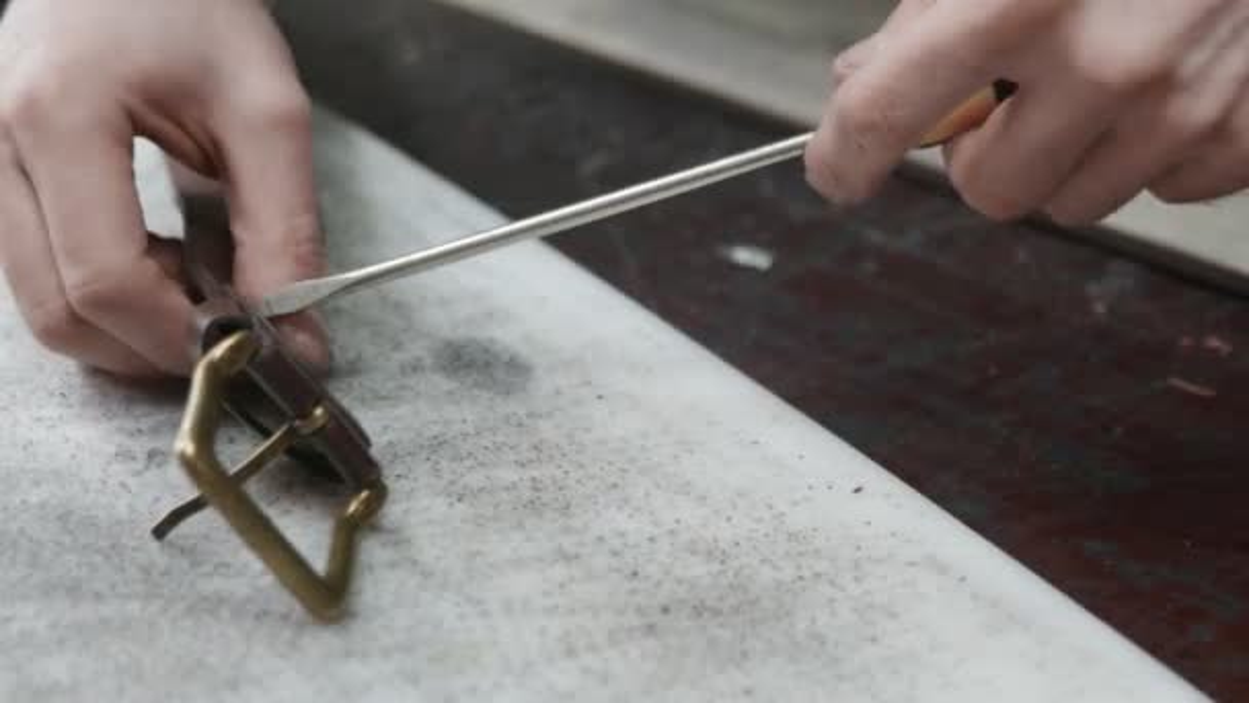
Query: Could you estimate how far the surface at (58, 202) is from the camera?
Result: 16.3 inches
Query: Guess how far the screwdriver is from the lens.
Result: 16.6 inches
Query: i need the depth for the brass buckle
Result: 15.2 inches
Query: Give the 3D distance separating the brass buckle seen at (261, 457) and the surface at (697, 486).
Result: 3.8 inches
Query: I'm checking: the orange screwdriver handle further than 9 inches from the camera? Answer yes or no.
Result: Yes
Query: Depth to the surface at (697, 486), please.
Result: 16.2 inches
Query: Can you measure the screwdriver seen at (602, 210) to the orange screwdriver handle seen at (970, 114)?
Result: 3.4 inches
